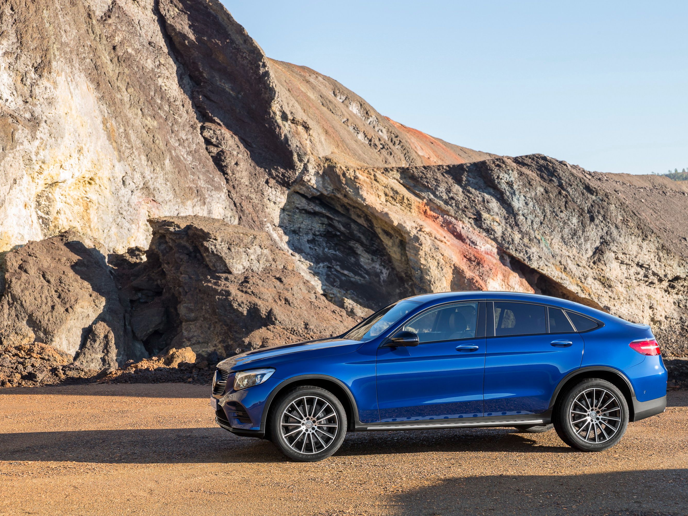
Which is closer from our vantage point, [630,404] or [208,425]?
[630,404]

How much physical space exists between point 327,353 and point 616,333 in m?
3.03

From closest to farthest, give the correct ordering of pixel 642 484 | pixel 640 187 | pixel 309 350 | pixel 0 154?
1. pixel 642 484
2. pixel 309 350
3. pixel 0 154
4. pixel 640 187

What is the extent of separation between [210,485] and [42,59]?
16557 millimetres

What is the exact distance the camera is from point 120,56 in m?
22.7

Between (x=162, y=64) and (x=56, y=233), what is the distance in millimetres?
9070

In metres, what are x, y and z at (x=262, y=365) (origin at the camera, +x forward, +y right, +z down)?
(6.23, -0.78, 1.04)

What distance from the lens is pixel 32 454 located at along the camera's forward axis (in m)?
6.76

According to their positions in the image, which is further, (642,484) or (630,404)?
(630,404)

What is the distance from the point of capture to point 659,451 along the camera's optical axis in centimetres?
657

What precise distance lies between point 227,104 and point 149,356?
1190 cm

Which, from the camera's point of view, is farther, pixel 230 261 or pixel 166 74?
pixel 166 74

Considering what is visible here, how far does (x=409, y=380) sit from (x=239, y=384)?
1636 mm

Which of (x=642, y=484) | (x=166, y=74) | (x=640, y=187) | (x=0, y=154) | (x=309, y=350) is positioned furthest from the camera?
(x=640, y=187)

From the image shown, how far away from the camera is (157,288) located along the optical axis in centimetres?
1878

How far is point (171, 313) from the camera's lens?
18.1 meters

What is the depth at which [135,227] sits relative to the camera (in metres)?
20.8

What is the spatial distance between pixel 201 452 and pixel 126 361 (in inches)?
422

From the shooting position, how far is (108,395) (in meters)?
11.4

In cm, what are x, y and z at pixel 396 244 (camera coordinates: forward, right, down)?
(2463, 200, -52)

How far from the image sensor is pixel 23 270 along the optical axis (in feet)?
52.8

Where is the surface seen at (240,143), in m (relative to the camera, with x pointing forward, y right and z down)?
(25.22, -4.03, -4.46)

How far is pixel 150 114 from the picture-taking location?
22.7m
